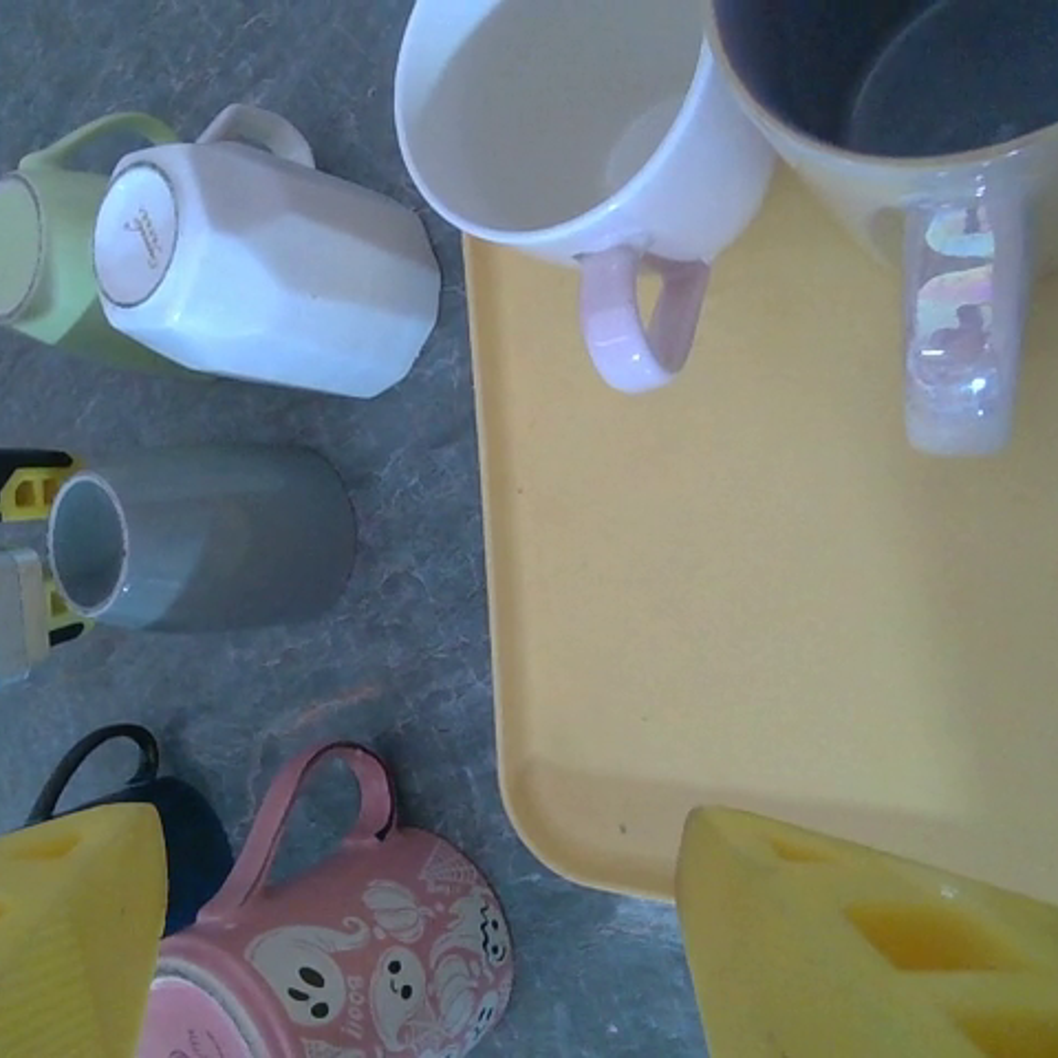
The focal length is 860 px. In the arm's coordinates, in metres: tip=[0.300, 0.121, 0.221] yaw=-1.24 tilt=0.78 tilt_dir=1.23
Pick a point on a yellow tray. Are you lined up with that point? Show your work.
Yellow tray: at (772, 611)
Going straight down, the gripper lands at: (842, 639)
Error right in the picture ≈ -0.021 m
Error up in the picture ≈ 0.007 m
Picture right, in the arm's axes = (cos(yaw), sin(yaw)) = (cos(-1.24), sin(-1.24)) = (0.325, -0.946)
Picture up, in the arm's axes = (-sin(yaw), cos(yaw)) = (0.946, 0.325)
Move = error right × picture right + error up × picture up = -0.021 × (0.325, -0.946) + 0.007 × (0.946, 0.325) = (0.000, 0.022) m
Goal = tip + move = (0.300, 0.121) + (0.000, 0.022) = (0.300, 0.143) m
Length of the move = √(0.000² + 0.022²) = 0.022 m
Lined up (within 0.02 m)? 0.022 ≥ 0.02, so no
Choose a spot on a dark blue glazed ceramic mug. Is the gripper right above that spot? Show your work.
Dark blue glazed ceramic mug: at (199, 849)
Going straight down, the gripper lands at: (842, 639)
Error right in the picture ≈ -0.280 m
Error up in the picture ≈ -0.122 m
Picture right, in the arm's axes = (cos(yaw), sin(yaw)) = (cos(-1.24), sin(-1.24)) = (0.325, -0.946)
Picture up, in the arm's axes = (-sin(yaw), cos(yaw)) = (0.946, 0.325)
Move = error right × picture right + error up × picture up = -0.280 × (0.325, -0.946) + (-0.122) × (0.946, 0.325) = (-0.206, 0.225) m
Goal = tip + move = (0.300, 0.121) + (-0.206, 0.225) = (0.094, 0.346) m
Length of the move = √((-0.206)² + 0.225²) = 0.305 m
Lined up (within 0.02 m)? 0.305 ≥ 0.02, so no
